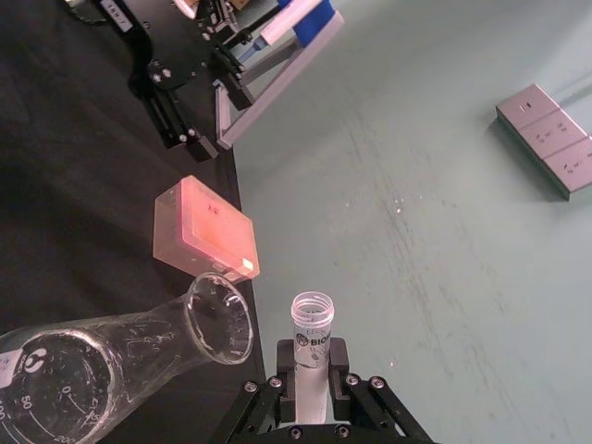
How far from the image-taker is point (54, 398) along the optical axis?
0.17m

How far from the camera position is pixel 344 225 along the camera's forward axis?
0.88 meters

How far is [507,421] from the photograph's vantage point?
579 millimetres

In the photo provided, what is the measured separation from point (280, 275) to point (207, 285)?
0.75 meters

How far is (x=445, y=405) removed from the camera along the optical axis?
630 mm

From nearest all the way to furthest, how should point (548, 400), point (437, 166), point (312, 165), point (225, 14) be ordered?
point (548, 400) → point (437, 166) → point (312, 165) → point (225, 14)

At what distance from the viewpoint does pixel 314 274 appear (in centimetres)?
87.0

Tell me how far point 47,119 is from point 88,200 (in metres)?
0.08

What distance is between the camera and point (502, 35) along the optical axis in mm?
879

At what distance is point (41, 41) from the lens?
0.36 m

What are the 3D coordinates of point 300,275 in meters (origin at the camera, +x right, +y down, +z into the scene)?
(0.013, 0.128, 0.891)

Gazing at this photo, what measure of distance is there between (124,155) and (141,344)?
28.1 centimetres

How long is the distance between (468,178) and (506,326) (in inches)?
12.24

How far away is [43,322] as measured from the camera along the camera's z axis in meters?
0.24

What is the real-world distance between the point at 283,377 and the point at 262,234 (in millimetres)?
866

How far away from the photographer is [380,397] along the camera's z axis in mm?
129

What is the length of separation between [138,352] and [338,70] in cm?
109.9

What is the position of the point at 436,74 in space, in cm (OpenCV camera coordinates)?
(36.3, -38.1, 92.9)

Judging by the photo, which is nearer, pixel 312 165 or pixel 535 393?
pixel 535 393

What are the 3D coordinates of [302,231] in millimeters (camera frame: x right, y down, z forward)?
(21, 23, 936)

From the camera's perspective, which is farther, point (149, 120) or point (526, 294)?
point (526, 294)

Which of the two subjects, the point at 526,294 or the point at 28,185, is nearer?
the point at 28,185

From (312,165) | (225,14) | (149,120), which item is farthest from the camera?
(225,14)
